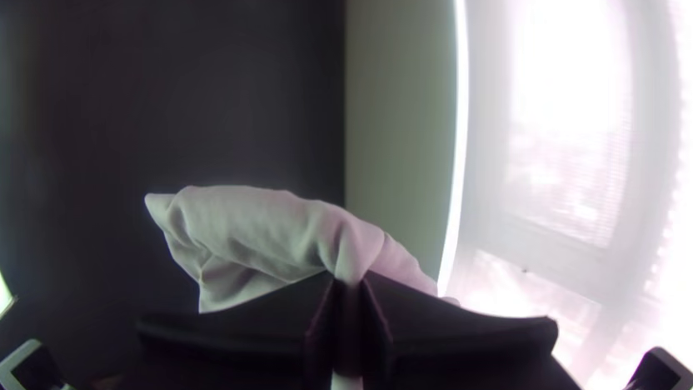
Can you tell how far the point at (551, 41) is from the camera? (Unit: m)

0.491 m

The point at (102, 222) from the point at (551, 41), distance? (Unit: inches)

51.8 in

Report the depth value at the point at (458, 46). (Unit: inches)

28.7 in

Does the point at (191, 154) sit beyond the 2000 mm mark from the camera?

no

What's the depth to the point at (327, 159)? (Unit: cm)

117.4 cm

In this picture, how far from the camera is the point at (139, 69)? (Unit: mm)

626 mm

